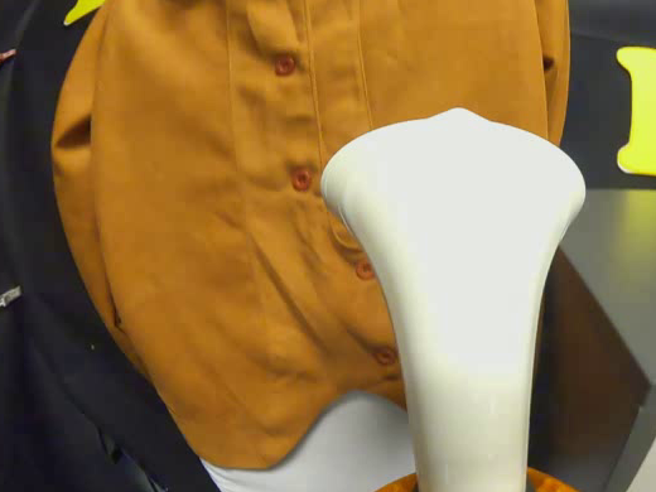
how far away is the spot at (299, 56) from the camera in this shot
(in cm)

27.1

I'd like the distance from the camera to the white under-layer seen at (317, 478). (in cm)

35.7

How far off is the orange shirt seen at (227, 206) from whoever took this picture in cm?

31.5

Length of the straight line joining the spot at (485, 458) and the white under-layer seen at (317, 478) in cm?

33.6

